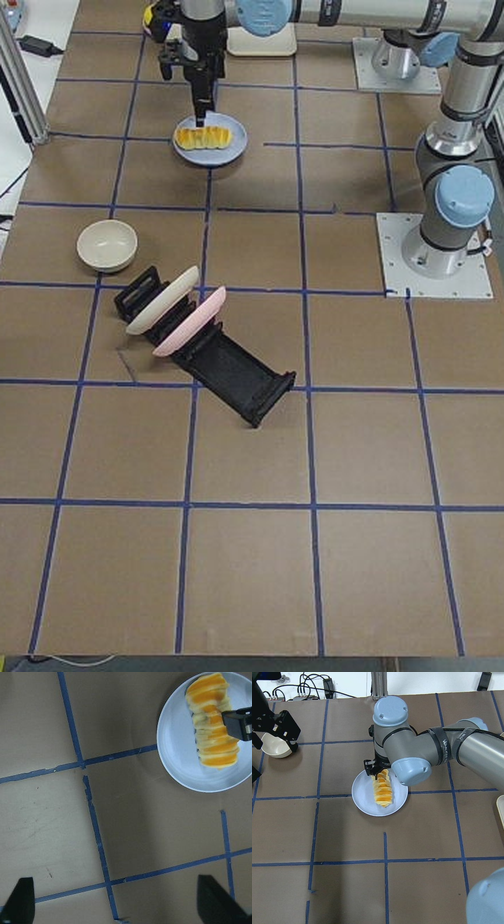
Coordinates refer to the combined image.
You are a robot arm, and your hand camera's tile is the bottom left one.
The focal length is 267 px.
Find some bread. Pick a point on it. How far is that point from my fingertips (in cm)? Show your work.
Where the fingertips would meet: at (113, 882), depth ≈ 16.0 cm
Bread: at (212, 723), depth ≈ 42.3 cm
Forward = object depth - fingertip depth = 42.3 - 16.0 = 26.3 cm
Right of the fingertips ≈ 17.7 cm
Down from the fingertips ≈ -15.8 cm
Distance = √(forward² + right² + down²) = √(26.3² + 17.7² + (-15.8)²) = 35.4 cm
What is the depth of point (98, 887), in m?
0.517
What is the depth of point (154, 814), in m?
0.495
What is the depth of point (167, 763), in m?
0.459
